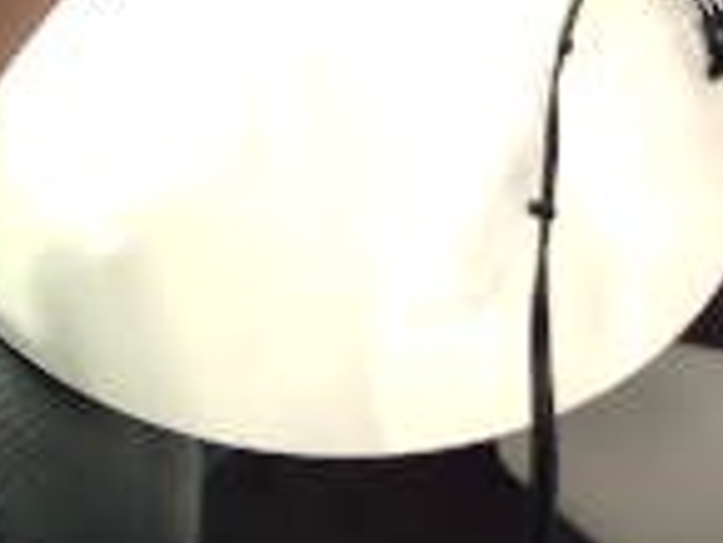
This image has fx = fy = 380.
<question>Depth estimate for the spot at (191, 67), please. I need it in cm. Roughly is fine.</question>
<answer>16 cm</answer>
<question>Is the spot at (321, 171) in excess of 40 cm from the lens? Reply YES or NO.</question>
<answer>NO</answer>
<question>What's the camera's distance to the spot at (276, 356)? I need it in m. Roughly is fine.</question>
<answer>0.17 m</answer>
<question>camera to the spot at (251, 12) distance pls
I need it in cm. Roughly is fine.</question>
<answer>16 cm</answer>
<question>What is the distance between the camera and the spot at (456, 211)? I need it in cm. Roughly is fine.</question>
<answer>18 cm</answer>
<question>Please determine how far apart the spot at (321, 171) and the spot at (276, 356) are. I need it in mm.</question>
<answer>89 mm</answer>
